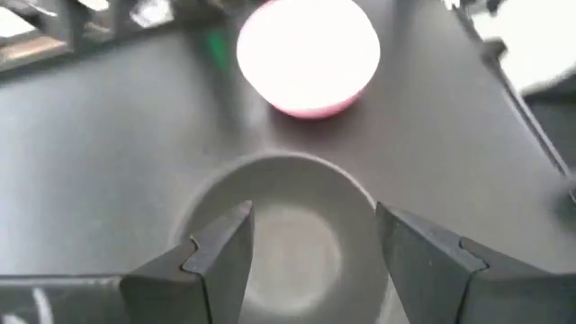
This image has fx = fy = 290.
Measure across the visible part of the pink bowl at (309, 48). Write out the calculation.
Physical span ≈ 15.6 cm
Opposite edges: (238, 59), (379, 59)
Apparent span = 379 - 238 = 141 px
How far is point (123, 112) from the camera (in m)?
0.42
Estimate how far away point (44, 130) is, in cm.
42.8
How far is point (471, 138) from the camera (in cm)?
34.3
